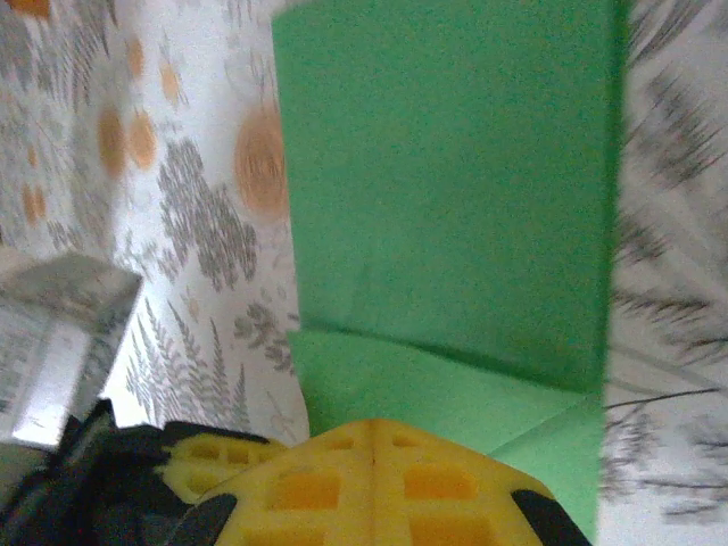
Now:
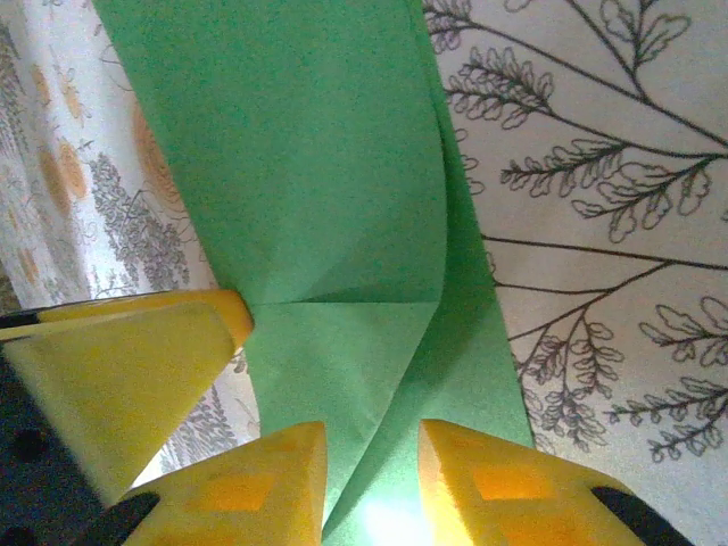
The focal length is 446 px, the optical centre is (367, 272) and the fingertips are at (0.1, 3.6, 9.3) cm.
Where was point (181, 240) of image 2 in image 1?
[257, 243]
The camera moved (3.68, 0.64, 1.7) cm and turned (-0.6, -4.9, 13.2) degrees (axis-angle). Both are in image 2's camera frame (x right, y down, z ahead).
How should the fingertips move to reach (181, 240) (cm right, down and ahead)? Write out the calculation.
Match in image 1: (257, 243)
Lens distortion: small
Without the rotation = (257, 243) rotated by (0.6, 4.9, -13.2) degrees = (292, 260)
Shift in x = 292 - 181 = 111 px
Pixels from centre = 292 - 367 = -75 px
Depth = (focal length * move right - pixels from centre * move ahead) / shift = (446 * 3.68 - (-75) * 1.7) / 111 = (1641.28 - (-127.5)) / 111 = 1768.78 / 111 = 15.9 cm
Right of the camera = (x - centre x) * depth / focal length = (181 - 367) * 15.9 / 446 = -6.6 cm
Down from the camera = (y - centre y) * depth / focal length = (240 - 272) * 15.9 / 446 = -1.1 cm
From the fingertips = (right, down, depth) - fingertips = (-6.6, -1.1, 15.9) - (0.1, 3.6, 9.3) = (-6.7, -4.7, 6.6) cm
Between the fingers? no
